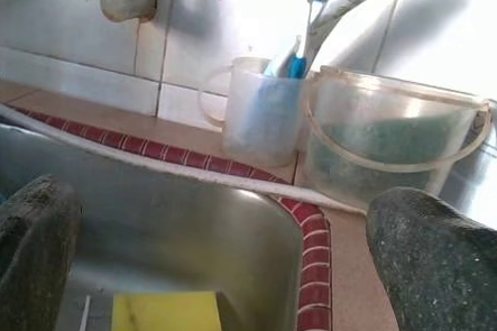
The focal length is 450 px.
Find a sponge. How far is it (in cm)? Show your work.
Position in the image: (168, 322)
Edges: (113, 318), (221, 326)
Apparent span = √((221 - 113)² + (326 - 318)²) = 108 px
Real span ≈ 9.5 cm
Depth = focal length · real span / apparent span = 450 · 9.5 / 108 = 39.6 cm
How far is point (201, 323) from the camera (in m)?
0.394
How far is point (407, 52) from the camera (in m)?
0.390
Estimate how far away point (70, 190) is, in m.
0.097
